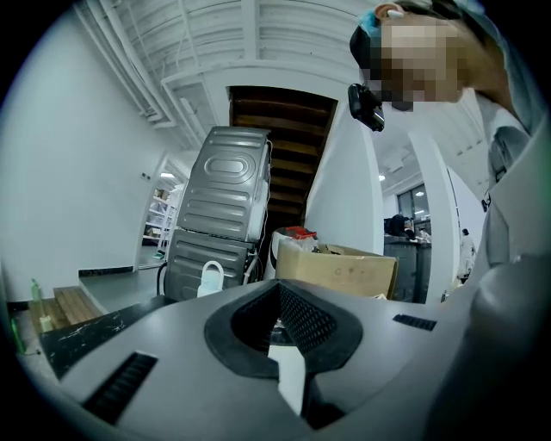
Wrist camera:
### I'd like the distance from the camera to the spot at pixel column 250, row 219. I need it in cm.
76.9 cm.

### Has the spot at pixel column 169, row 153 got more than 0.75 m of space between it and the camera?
Yes.

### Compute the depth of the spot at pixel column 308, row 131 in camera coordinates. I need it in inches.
57.1 in.

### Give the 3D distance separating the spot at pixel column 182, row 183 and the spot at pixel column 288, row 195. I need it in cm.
301.4 cm.

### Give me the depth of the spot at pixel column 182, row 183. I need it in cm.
312.1 cm.

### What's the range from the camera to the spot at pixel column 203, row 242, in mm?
707 mm.

